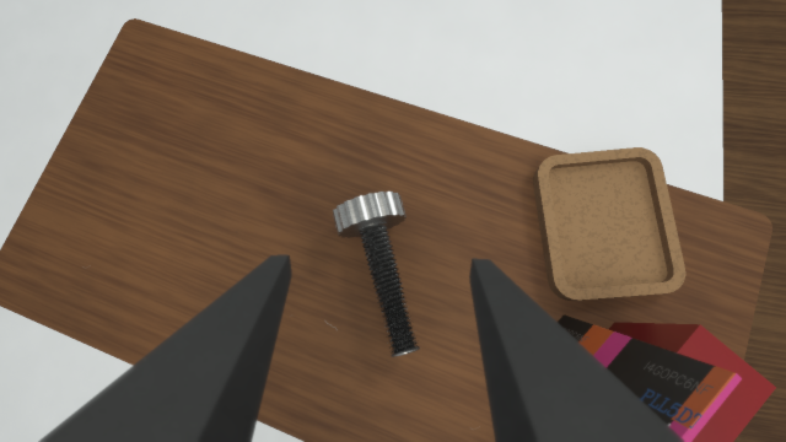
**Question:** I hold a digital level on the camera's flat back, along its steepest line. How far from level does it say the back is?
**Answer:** 13 deg

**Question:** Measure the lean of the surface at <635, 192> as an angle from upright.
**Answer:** 90 deg

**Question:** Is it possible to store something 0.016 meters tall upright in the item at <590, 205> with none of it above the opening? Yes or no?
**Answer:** no

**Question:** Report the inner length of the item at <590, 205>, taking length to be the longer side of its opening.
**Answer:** 0.086 meters

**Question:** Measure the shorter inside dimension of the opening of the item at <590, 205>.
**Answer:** 0.070 meters

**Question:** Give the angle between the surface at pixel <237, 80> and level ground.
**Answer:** 0 deg

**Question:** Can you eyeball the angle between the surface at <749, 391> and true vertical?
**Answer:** 90 deg

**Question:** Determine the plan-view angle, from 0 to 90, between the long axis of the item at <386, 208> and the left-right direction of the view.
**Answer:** 75 deg

